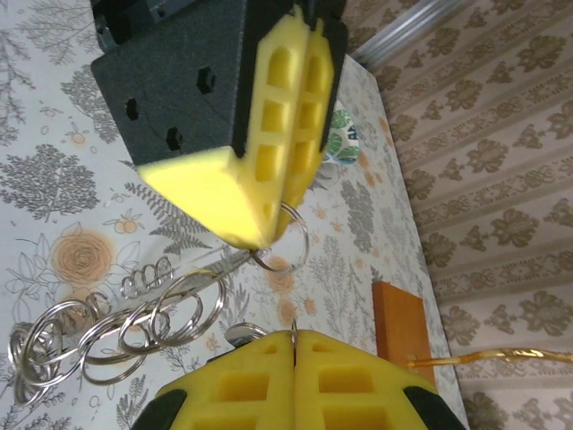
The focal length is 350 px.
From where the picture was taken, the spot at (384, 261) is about 55.8 cm away.
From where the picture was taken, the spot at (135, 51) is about 8.8 cm away.
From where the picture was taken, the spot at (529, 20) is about 63.2 cm away.
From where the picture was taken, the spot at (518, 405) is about 54.3 cm away.
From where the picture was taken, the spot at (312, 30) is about 9.2 cm away.
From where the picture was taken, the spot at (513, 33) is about 64.6 cm away.
